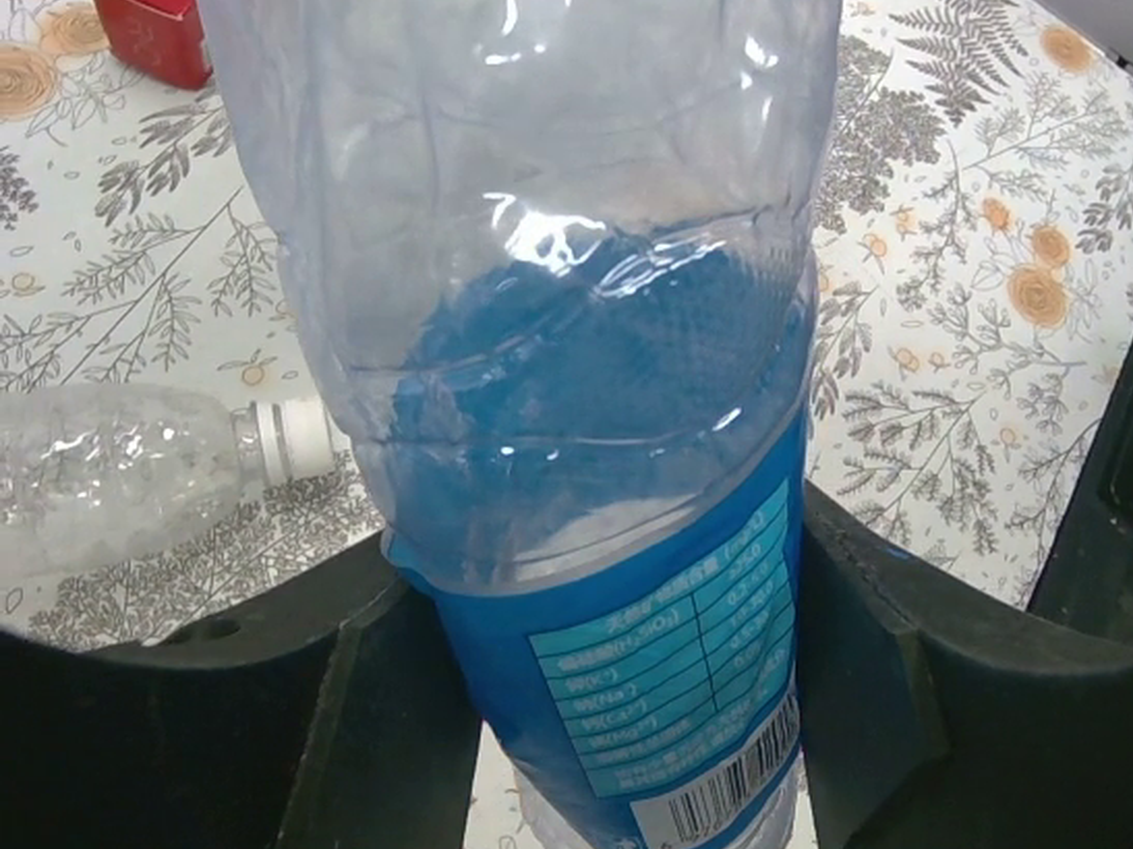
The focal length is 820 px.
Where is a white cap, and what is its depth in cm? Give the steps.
Pixel: (293, 425)
Edge pixels: (290, 401), (301, 477)
Apparent size = √((301 - 290)² + (477 - 401)²) = 77 px
Physical size ≈ 2.8 cm
Distance from the camera = focal length × physical size / apparent size = 820 × 2.8 / 77 = 29.8 cm
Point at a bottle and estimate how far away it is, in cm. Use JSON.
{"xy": [117, 473], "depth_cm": 26.9}
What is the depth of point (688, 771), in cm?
11.0
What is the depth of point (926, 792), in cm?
6.7
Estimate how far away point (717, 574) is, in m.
0.095
